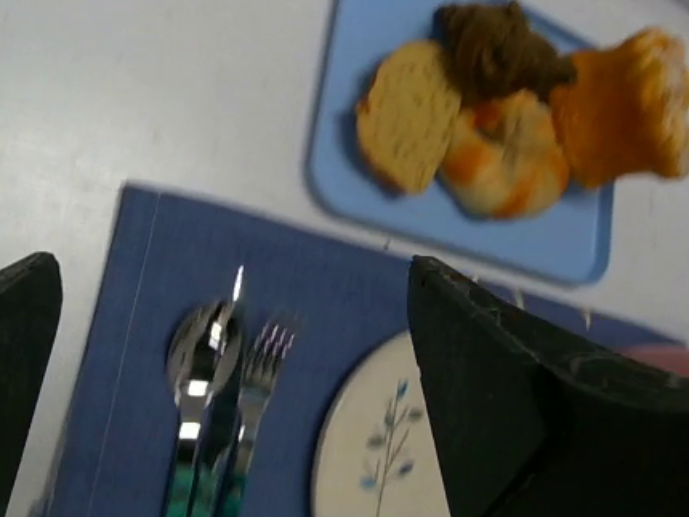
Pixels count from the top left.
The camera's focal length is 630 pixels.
**Will moving the gripper forward by 11cm undershoot the bread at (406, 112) at the fingertips?**
Yep.

**Relative to the bread, is the gripper positioned on the left or the right in this image?**
left

